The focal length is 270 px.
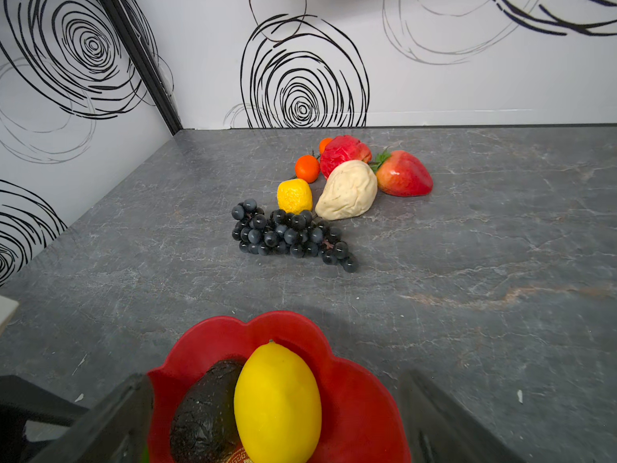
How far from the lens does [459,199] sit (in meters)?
0.383

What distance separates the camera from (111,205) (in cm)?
54.9

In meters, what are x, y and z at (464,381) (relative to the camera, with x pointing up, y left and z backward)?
(-0.119, -0.130, -0.246)

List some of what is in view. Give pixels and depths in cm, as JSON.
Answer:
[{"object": "yellow lemon", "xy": [278, 408], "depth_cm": 19.0}]

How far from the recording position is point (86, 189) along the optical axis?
60.2 centimetres

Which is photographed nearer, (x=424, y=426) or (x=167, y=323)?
(x=424, y=426)

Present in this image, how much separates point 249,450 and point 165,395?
0.103 meters

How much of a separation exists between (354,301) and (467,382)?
0.114 meters

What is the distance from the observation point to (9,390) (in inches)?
5.36

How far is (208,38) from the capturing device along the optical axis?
23.83 inches

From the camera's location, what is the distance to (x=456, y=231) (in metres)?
0.349

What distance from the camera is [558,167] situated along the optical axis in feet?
1.273

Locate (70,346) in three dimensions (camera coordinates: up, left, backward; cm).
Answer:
(-14.8, 32.9, -32.8)

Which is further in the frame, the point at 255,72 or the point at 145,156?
the point at 145,156

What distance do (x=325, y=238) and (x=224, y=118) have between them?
55.2 cm

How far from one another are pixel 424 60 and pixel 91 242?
27.04 inches

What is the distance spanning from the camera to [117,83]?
0.638 m

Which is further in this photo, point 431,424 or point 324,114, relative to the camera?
point 324,114
